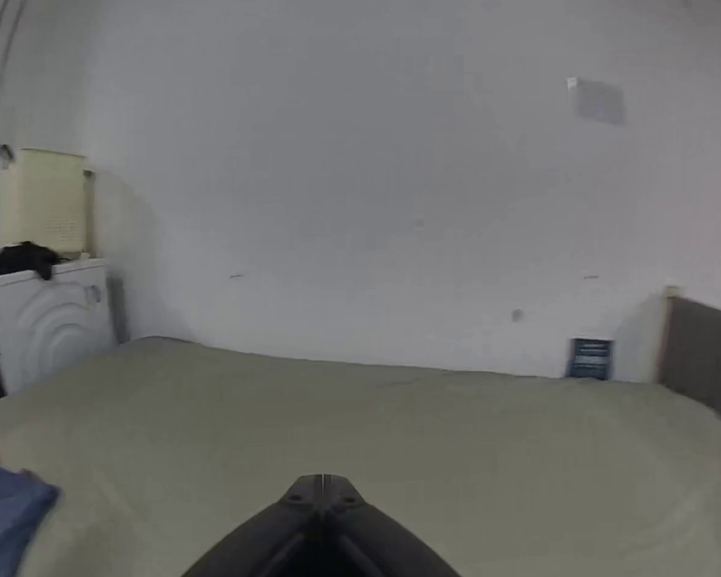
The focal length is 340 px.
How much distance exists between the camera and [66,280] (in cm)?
91.2

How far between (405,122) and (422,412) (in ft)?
2.934

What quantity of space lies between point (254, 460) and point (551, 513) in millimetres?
506

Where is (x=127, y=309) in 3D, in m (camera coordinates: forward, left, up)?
(1.229, 0.975, -0.067)

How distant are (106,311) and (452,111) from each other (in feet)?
4.774

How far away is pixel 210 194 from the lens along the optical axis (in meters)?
1.244

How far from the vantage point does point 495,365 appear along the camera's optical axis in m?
1.100

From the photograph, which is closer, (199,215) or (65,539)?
(65,539)

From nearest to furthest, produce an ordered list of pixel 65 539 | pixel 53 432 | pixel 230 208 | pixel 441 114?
1. pixel 65 539
2. pixel 53 432
3. pixel 441 114
4. pixel 230 208

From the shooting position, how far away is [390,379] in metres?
0.952

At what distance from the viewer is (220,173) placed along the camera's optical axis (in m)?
1.223

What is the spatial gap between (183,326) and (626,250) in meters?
1.741

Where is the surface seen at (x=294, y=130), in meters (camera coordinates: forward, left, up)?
(1.147, 0.224, 0.572)

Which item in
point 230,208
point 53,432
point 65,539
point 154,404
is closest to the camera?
point 65,539

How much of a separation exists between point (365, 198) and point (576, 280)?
75.5 centimetres

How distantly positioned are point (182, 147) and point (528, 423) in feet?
5.030

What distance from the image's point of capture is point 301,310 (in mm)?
1222

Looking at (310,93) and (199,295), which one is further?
(199,295)

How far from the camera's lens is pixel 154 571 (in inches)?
10.51

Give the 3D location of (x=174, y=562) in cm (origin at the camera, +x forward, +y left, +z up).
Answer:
(29.1, 22.6, -33.6)

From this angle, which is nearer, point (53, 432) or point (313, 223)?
point (53, 432)

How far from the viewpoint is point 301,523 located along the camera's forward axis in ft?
0.243

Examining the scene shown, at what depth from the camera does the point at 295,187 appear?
3.850ft
